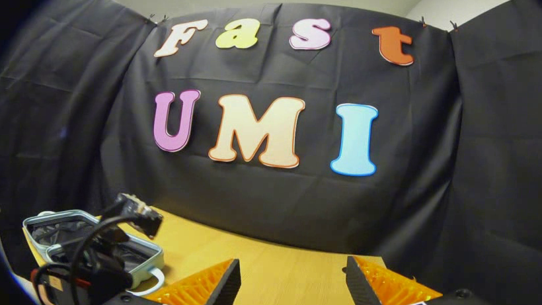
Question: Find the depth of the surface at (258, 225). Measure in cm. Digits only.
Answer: 79.5

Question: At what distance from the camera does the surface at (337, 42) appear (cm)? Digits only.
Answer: 81.9

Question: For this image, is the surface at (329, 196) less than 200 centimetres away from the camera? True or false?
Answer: true

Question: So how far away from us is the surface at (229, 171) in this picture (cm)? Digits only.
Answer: 83.6

